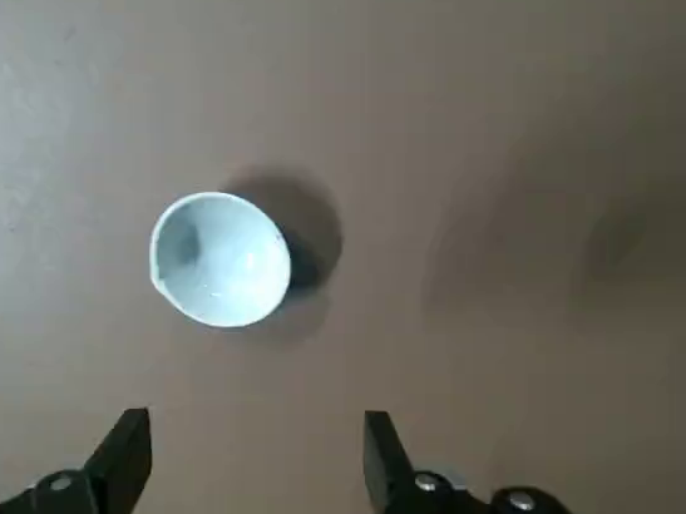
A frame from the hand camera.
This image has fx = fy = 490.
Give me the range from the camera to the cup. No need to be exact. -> 241mm from the camera.
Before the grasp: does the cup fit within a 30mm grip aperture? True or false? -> False.
